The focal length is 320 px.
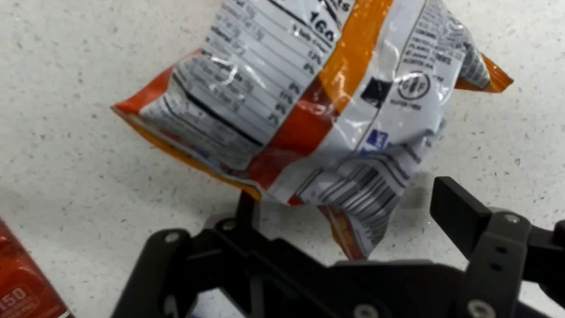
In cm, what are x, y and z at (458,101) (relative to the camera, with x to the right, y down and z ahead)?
(8.2, -2.6, 15.3)

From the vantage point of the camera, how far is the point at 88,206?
174 mm

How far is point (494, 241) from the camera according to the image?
9.3 cm

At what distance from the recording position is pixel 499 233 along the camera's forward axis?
0.10 metres

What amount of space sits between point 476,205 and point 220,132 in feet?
0.33

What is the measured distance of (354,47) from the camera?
10.0 centimetres

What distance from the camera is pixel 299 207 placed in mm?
172

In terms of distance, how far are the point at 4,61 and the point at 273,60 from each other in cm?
13.8

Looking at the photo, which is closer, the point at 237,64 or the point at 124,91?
the point at 237,64

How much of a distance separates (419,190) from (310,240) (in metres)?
0.07

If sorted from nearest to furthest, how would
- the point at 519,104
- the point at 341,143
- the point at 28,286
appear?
the point at 341,143, the point at 519,104, the point at 28,286

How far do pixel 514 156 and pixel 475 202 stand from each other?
5.6 cm

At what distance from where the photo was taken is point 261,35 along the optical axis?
0.10 metres

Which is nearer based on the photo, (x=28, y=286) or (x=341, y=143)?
(x=341, y=143)

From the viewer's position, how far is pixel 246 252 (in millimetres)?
96

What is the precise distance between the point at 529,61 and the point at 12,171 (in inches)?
10.19

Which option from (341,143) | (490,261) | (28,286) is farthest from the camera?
(28,286)

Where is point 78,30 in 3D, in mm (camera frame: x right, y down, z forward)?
(-93, -56, 145)

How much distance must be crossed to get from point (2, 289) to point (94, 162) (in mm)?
88

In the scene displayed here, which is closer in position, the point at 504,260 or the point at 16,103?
the point at 504,260

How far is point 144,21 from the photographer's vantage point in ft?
0.47

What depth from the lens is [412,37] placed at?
0.331 ft

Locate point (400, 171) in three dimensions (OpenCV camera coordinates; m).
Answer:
(0.041, 0.006, 0.116)
